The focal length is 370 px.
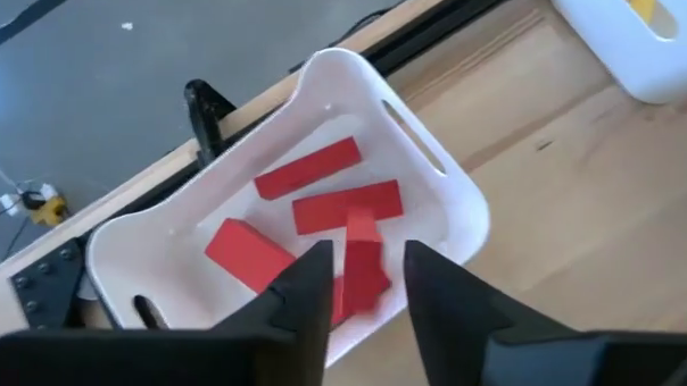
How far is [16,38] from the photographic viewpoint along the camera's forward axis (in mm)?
1393

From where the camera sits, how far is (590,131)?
261 millimetres

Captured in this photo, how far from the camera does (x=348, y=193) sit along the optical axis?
0.263 meters

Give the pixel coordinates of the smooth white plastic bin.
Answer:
(457,219)

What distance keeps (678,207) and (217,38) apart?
1358 mm

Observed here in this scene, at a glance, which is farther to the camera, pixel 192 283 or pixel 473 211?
pixel 192 283

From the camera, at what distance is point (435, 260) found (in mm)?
91

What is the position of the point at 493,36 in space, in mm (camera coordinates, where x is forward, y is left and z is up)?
(280, -113, 119)

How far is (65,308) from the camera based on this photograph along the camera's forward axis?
0.870 ft

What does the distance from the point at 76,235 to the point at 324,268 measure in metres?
0.301

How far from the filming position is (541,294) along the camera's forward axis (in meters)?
0.250

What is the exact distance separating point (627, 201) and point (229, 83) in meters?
1.229

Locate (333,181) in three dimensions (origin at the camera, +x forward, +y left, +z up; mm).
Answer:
(276, 7, 9)

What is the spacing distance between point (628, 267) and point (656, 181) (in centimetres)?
6.3

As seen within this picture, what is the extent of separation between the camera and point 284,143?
0.883 feet

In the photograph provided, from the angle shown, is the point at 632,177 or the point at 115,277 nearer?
the point at 115,277

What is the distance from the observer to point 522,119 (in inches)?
10.56
